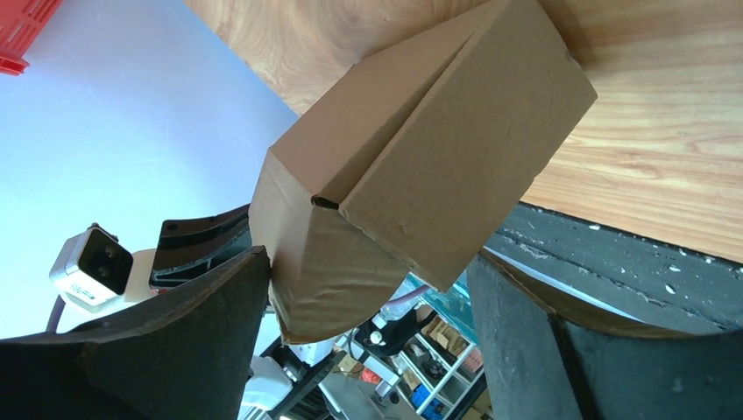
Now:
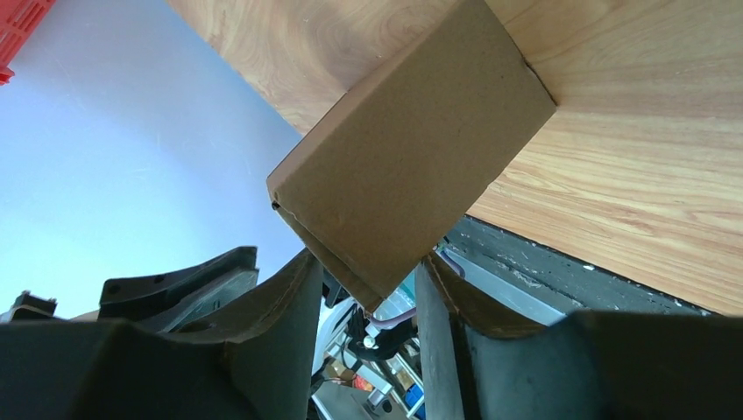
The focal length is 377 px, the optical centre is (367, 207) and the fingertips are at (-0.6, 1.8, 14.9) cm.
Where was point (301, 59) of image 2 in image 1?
[310, 37]
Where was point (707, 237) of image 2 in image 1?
[709, 169]
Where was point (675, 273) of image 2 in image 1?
[679, 217]
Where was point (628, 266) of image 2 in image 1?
[632, 218]
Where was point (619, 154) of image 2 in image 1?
[624, 88]
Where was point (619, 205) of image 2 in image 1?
[623, 148]
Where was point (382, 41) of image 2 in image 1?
[392, 2]
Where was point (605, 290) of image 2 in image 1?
[611, 251]
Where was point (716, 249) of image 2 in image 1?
[718, 182]
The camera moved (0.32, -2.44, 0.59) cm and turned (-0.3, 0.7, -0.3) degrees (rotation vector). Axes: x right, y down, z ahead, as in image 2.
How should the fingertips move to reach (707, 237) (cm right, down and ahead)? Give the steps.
In image 1: (709, 169)
Lens distortion: small
With the camera's turn undone = (709, 169) rotated by (0.3, -0.7, 0.3) degrees = (701, 169)
Disparity in y = 169 - 237 = -68 px
Pixels from centre = 169 - 207 = -38 px
Depth = (focal length × move down - pixels from centre × move ahead) / disparity = (377 × (-2.44) - (-38) × 0.59) / (-68) = (-919.88 - (-22.42)) / (-68) = -897.46 / (-68) = 13.2 cm
Right of the camera ≈ 12.1 cm
Down from the camera ≈ 1.1 cm
Offset = (right, down, depth) - fingertips = (12.1, 1.1, 13.2) - (-0.6, 1.8, 14.9) = (12.7, -0.7, -1.7) cm
Between the fingers? no
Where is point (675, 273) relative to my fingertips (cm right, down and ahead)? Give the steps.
In image 1: (679, 217)
Lens distortion: small
With the camera's turn undone = (679, 217) rotated by (0.3, -0.7, 0.3) degrees = (671, 217)
Disparity in y = 217 - 273 = -56 px
Pixels from centre = 217 - 207 = 10 px
Depth = (focal length × move down - pixels from centre × move ahead) / disparity = (377 × (-2.44) - 10 × 0.59) / (-56) = (-919.88 - 5.9) / (-56) = -925.78 / (-56) = 16.5 cm
Right of the camera ≈ 13.7 cm
Down from the camera ≈ 2.9 cm
Offset = (right, down, depth) - fingertips = (13.7, 2.9, 16.5) - (-0.6, 1.8, 14.9) = (14.3, 1.1, 1.6) cm
Between the fingers? no
